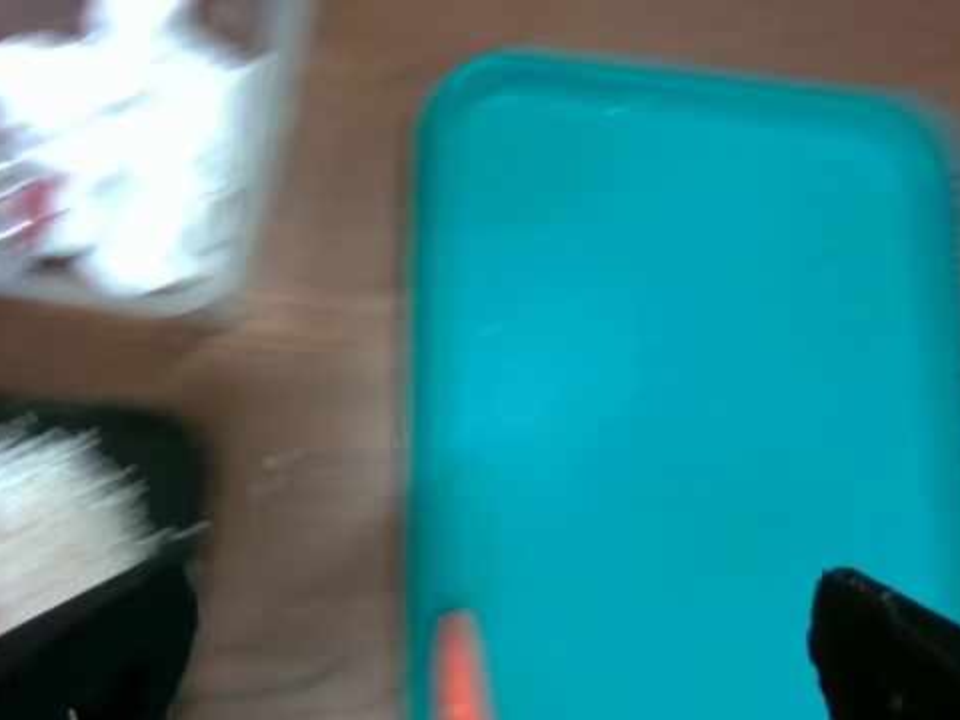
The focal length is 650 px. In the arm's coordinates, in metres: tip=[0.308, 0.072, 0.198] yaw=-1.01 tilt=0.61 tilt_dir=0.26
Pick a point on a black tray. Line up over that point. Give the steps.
Black tray: at (149, 443)
Where the gripper would land: (409, 490)
Gap right in the picture ≈ -0.112 m
Gap up in the picture ≈ 0.021 m
Picture right, in the arm's axes = (cos(yaw), sin(yaw)) = (cos(-1.01), sin(-1.01)) = (0.532, -0.847)
Picture up, in the arm's axes = (-sin(yaw), cos(yaw)) = (0.847, 0.532)
Move = gap right · picture right + gap up · picture up = -0.112 · (0.532, -0.847) + 0.021 · (0.847, 0.532) = (-0.042, 0.106) m
Target = tip + move = (0.308, 0.072) + (-0.042, 0.106) = (0.266, 0.178) m
Distance to move = √((-0.042)² + 0.106²) = 0.114 m
Lined up to begin with (within 0.02 m)? 0.114 ≥ 0.02, so no
